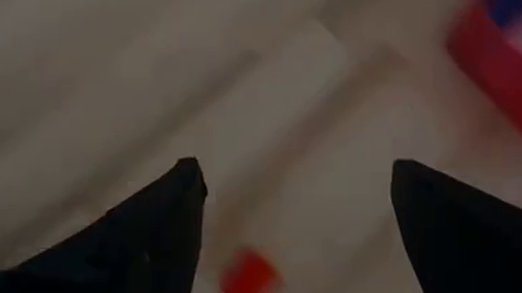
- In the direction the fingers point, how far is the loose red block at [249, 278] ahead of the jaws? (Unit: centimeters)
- 12.3 cm.
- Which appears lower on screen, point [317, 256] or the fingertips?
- Point [317, 256].
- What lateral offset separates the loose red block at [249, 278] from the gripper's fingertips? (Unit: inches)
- Left: 0.7 in.
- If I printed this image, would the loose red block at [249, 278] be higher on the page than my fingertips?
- No.
